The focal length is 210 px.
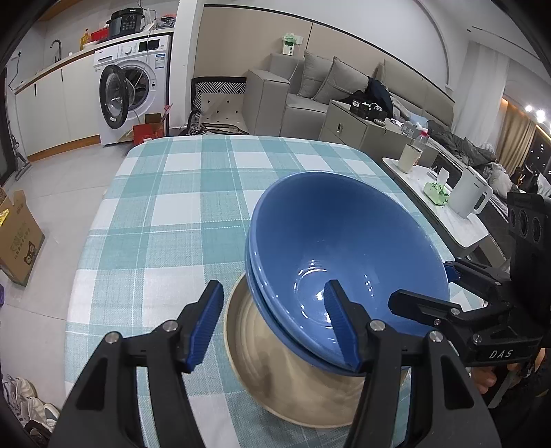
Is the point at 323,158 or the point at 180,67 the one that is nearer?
the point at 323,158

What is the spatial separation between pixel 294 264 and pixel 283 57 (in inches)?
80.51

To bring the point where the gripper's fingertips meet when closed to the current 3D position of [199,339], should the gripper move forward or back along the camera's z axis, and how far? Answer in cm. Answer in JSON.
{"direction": "back", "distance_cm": 5.8}

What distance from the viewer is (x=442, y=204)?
719 millimetres

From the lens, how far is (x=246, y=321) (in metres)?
0.18

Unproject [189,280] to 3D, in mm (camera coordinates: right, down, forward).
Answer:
(-97, 60, 226)

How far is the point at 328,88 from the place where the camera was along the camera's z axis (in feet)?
4.81

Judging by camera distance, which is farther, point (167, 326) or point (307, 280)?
point (307, 280)

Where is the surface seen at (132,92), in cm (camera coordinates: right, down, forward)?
(-97.8, -94.2, 98.0)

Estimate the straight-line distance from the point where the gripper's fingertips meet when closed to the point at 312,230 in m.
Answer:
0.08

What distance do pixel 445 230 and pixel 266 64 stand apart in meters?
1.98

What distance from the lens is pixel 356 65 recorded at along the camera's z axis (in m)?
1.68

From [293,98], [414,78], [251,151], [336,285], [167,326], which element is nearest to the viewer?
[167,326]

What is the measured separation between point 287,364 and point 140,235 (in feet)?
0.81

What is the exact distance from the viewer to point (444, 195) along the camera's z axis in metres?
0.69

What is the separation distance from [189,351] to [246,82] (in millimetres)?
2116

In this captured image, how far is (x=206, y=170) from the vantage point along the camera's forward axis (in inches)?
15.19

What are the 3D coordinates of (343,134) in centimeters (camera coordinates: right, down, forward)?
(38.5, -52.9, 105.2)

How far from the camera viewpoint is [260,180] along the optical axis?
1.289ft

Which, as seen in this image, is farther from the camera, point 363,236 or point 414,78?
point 414,78

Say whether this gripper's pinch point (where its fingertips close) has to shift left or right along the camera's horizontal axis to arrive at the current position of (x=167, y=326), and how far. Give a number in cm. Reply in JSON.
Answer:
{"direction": "left", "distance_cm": 4.2}

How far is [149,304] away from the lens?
0.631 feet

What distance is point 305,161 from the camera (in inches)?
18.98

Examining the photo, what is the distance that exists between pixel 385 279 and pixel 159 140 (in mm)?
555

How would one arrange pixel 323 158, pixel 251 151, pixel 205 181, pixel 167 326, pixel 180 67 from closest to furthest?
pixel 167 326, pixel 205 181, pixel 251 151, pixel 323 158, pixel 180 67

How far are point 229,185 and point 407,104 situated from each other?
283.2cm

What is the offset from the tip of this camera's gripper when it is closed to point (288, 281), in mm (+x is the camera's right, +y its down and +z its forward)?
(11, 7, 35)
